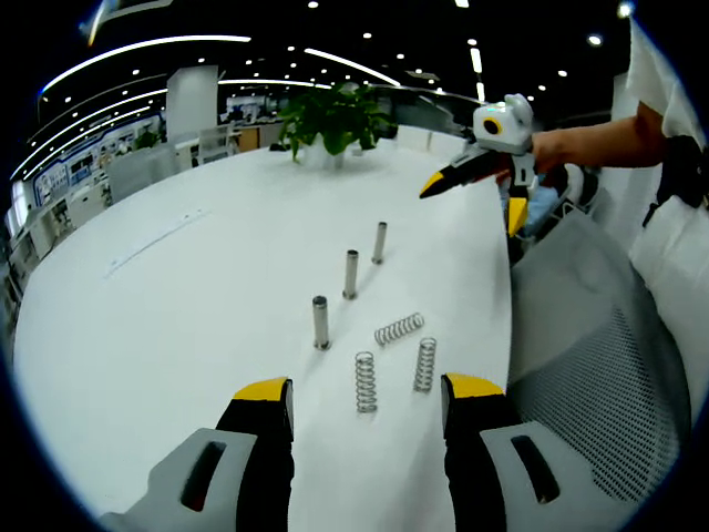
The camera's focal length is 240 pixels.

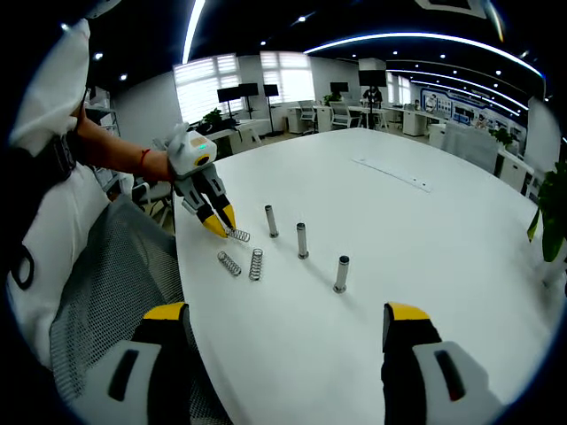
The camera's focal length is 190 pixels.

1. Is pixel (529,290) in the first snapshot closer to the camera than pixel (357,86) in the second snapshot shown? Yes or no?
Yes
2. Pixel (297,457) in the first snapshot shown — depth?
12.6 cm
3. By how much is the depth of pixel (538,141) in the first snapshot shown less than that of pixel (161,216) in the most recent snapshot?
164.2 cm
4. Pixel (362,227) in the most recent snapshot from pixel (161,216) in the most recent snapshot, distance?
226.0 cm
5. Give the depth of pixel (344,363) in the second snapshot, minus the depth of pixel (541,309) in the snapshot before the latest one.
-10.0 cm
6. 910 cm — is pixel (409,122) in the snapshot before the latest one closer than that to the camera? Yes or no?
Yes
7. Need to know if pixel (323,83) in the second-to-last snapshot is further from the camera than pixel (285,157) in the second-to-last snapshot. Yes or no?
Yes
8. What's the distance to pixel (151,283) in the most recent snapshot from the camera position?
24.3 cm
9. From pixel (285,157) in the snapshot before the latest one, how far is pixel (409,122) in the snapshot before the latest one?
548.0 cm
